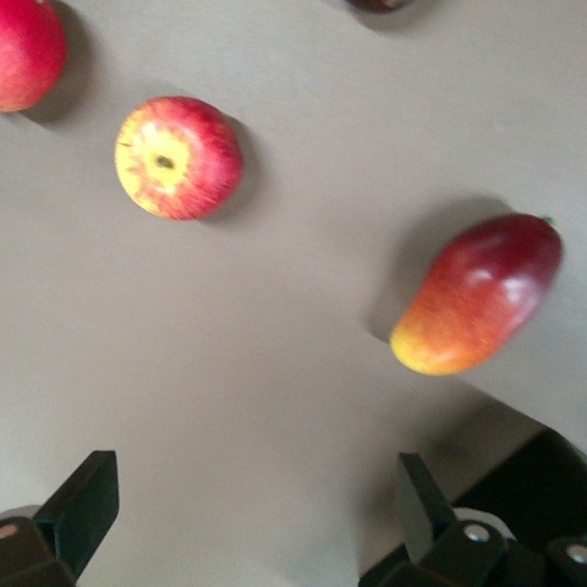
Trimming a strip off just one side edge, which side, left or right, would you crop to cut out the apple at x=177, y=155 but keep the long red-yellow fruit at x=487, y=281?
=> left
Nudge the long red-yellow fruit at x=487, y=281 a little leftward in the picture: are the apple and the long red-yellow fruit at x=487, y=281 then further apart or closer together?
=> closer together
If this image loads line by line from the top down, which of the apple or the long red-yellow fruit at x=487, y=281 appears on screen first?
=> the apple
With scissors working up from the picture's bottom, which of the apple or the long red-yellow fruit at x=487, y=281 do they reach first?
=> the long red-yellow fruit
